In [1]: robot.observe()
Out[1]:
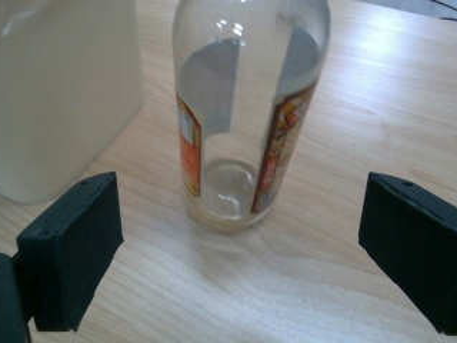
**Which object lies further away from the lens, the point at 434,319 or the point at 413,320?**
the point at 413,320

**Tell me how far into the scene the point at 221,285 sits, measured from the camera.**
roughly 180 millimeters

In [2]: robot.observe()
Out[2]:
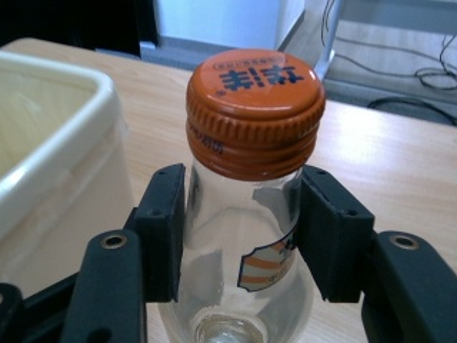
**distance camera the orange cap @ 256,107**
roughly 64 millimeters

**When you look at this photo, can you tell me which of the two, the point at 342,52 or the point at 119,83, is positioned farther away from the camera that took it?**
the point at 342,52

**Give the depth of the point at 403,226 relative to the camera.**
roughly 292 millimeters

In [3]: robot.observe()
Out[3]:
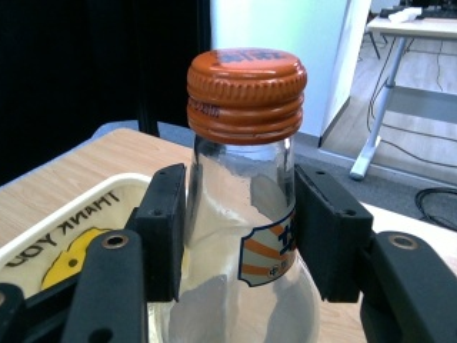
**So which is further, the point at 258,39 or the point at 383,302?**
the point at 258,39

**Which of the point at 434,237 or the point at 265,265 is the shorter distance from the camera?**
the point at 265,265

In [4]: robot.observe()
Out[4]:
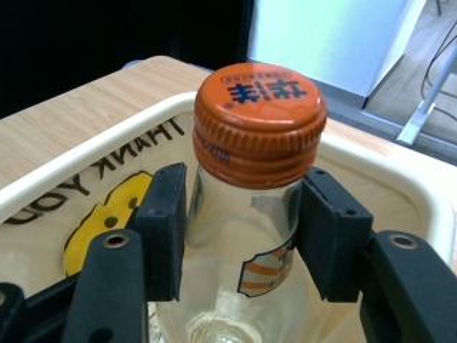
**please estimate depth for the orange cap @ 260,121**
roughly 65 millimeters

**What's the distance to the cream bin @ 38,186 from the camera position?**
roughly 136 millimeters

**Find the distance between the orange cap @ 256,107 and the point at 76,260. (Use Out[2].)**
roughly 168 millimeters

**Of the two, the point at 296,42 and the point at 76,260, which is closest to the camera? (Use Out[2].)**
the point at 76,260

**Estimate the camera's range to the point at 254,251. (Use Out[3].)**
roughly 81 millimeters

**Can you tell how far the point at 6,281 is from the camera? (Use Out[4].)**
roughly 133 millimeters

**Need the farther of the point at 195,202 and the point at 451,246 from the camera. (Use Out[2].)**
the point at 451,246

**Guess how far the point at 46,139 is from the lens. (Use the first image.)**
roughly 175 millimeters

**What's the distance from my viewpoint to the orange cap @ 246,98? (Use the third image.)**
roughly 68 millimeters

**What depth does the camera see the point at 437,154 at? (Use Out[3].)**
roughly 1823 millimeters

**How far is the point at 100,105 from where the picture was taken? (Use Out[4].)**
roughly 453 millimeters

